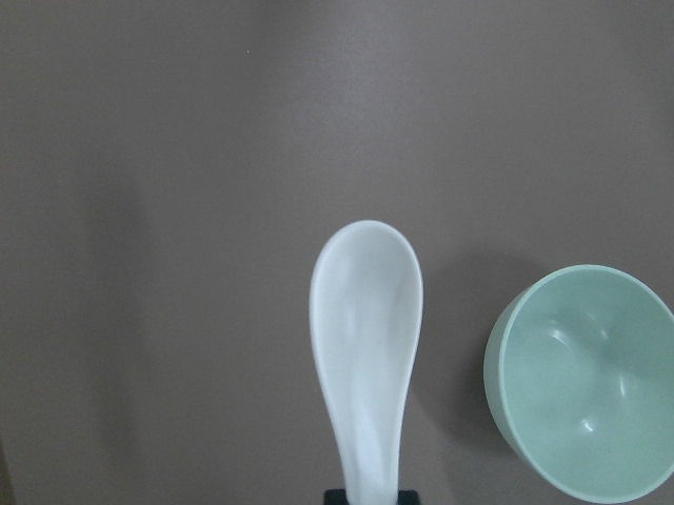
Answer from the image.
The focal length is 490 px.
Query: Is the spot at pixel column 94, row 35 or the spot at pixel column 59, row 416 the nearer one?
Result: the spot at pixel column 59, row 416
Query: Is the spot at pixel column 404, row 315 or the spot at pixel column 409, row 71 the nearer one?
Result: the spot at pixel column 404, row 315
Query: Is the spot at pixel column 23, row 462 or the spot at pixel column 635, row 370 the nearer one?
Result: the spot at pixel column 23, row 462
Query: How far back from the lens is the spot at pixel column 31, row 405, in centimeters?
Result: 26.8cm
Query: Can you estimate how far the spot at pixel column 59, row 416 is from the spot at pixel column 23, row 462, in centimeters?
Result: 2.8cm
